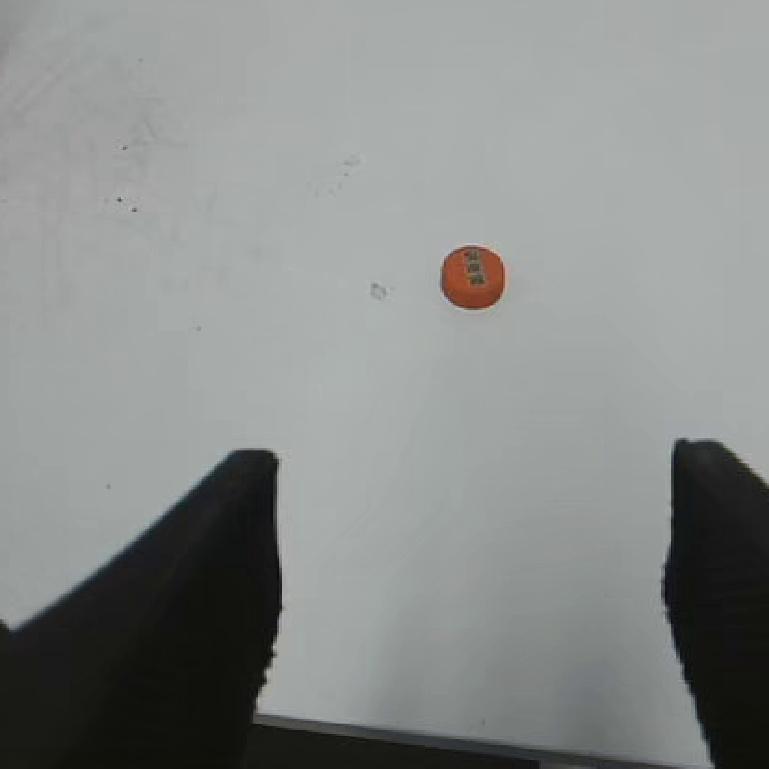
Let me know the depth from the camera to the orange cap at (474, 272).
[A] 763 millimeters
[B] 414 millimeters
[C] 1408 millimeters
[B] 414 millimeters
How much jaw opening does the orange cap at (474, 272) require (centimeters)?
2.8 centimeters.
